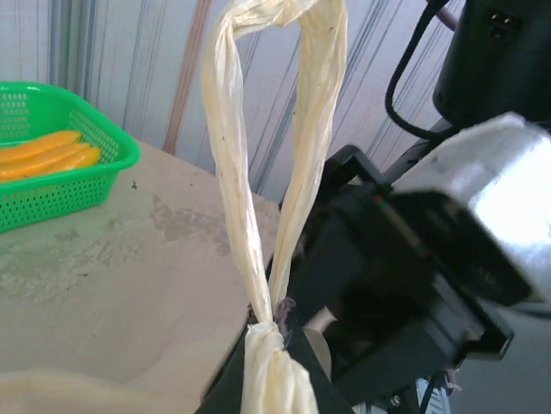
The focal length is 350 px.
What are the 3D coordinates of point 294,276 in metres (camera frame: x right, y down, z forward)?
(0.007, 0.024, 0.125)

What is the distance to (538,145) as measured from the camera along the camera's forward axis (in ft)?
0.245

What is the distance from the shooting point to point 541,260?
0.071 m

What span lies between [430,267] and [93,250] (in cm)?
45.4

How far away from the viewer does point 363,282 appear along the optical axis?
0.137 m

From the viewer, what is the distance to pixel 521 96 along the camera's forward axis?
0.466 ft

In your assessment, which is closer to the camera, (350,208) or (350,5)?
(350,208)

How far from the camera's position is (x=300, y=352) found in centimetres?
7.6

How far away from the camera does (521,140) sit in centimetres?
7.6

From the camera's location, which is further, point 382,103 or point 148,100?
point 148,100

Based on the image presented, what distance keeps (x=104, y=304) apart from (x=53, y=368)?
0.087 meters

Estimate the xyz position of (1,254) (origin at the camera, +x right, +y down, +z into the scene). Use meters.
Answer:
(-0.329, 0.057, 0.410)

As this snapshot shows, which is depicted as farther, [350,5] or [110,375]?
[350,5]

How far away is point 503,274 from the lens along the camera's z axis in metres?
0.085

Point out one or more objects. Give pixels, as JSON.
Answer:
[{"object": "twisted handles", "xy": [227, 170]}]

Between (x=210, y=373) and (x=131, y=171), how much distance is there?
40.2 centimetres

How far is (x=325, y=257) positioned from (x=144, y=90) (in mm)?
747

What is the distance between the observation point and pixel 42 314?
0.373 m
